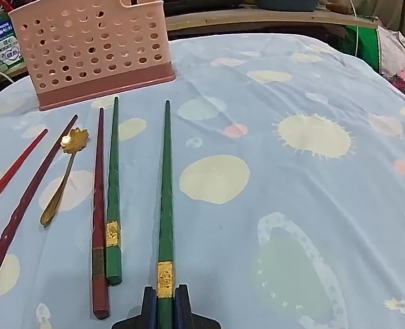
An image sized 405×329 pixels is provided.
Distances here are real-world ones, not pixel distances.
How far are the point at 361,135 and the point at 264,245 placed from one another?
145 mm

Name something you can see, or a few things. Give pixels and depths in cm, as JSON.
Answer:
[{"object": "outer green chopstick", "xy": [166, 189], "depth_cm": 17.8}]

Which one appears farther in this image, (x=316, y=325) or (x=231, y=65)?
(x=231, y=65)

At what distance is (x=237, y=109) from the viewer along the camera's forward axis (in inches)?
10.42

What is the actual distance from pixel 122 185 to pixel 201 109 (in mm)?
115

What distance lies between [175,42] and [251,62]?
215 mm

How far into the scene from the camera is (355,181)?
0.176 meters

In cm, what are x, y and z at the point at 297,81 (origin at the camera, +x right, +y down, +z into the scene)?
(10.9, -9.7, 31.7)

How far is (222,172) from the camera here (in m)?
0.193

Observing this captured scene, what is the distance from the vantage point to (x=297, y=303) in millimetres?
115

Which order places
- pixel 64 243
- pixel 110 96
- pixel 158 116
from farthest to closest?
pixel 110 96
pixel 158 116
pixel 64 243

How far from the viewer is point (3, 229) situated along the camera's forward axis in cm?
17.0

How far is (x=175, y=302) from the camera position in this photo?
0.342 ft

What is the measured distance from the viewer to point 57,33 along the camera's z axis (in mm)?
297

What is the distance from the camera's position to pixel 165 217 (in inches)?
6.23

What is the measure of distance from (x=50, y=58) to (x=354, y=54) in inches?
34.86

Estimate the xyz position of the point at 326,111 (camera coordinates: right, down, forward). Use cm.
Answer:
(11.4, -5.2, 25.3)

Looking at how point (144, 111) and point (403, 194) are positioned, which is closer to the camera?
point (403, 194)
